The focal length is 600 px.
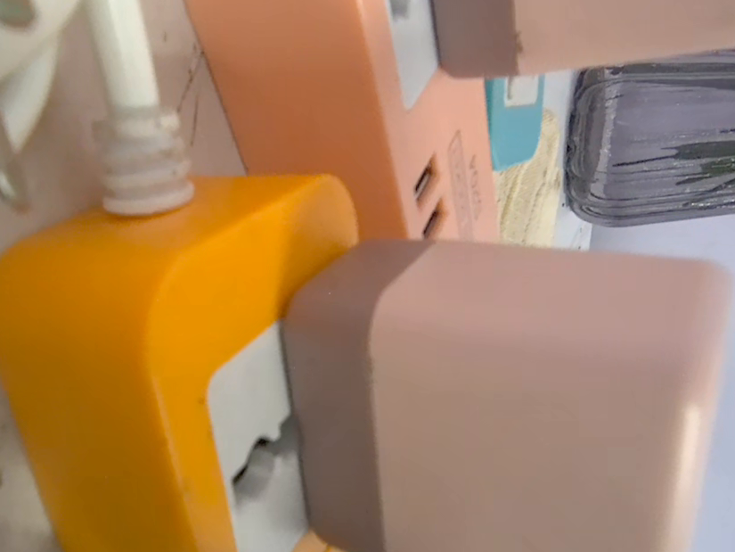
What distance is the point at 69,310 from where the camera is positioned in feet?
0.20

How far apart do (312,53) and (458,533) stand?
70 millimetres

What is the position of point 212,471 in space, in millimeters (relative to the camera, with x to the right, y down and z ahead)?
(-19, 22, 68)

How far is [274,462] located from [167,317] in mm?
29

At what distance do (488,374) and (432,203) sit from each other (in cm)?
6.1

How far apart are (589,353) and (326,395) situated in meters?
0.03

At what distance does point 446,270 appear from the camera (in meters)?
0.08

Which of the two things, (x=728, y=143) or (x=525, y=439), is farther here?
(x=728, y=143)

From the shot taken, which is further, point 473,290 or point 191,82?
point 191,82

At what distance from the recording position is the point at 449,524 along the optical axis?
3.07 inches

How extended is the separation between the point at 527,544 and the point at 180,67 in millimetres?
85

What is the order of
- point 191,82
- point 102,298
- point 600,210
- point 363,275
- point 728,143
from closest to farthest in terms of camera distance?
point 102,298, point 363,275, point 191,82, point 728,143, point 600,210

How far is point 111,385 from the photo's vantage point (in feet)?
0.20

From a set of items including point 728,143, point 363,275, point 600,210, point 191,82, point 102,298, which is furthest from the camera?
point 600,210

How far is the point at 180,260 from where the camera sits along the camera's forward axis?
63 millimetres

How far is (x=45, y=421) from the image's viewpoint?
0.231ft

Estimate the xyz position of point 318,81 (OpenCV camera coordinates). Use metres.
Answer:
(-0.009, -0.029, 0.103)

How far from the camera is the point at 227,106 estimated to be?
111 mm

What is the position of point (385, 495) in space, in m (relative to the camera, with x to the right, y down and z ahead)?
(0.002, 0.028, 0.080)

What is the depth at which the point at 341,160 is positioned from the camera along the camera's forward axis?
11.1 centimetres

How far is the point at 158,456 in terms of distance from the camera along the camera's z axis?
0.06 meters

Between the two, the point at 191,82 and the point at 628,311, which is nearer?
the point at 628,311
